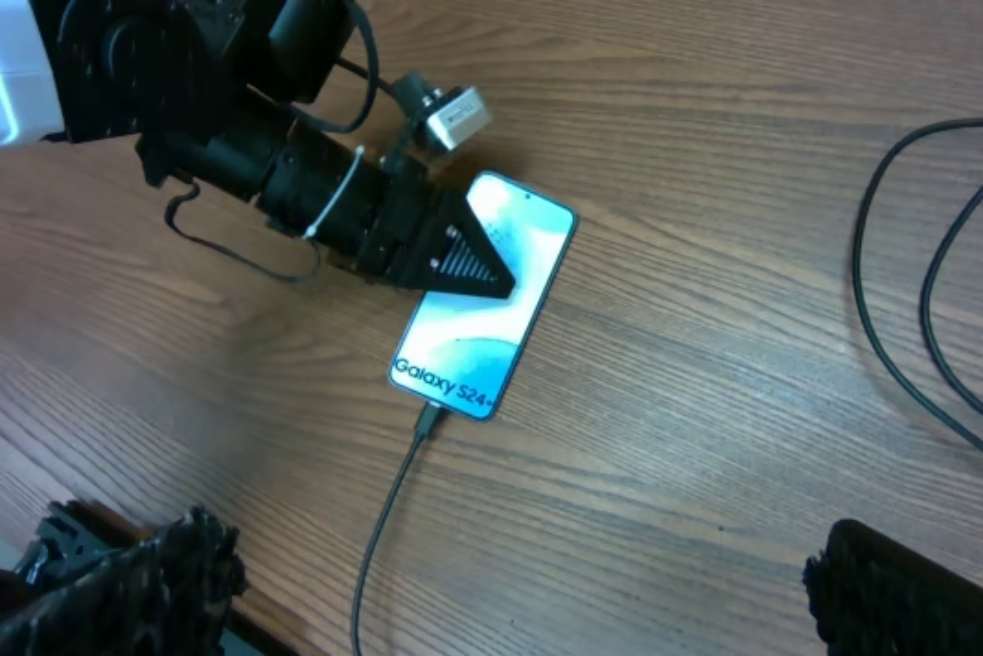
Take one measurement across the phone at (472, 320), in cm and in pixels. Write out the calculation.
Physical size: about 16.1 cm
Opposite edges: (436, 402), (531, 192)
Size in the image = sqrt((531 - 436)^2 + (402 - 192)^2) = 230 px
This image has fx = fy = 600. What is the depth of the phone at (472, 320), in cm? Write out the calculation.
Depth = focal length * physical size / size in the image = 600 * 16.1 / 230 = 42.0 cm
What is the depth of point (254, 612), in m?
0.426
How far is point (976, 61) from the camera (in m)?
0.368
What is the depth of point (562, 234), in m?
0.410
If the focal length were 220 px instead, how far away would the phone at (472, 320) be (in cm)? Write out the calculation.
Depth = focal length * physical size / size in the image = 220 * 16.1 / 230 = 15.4 cm
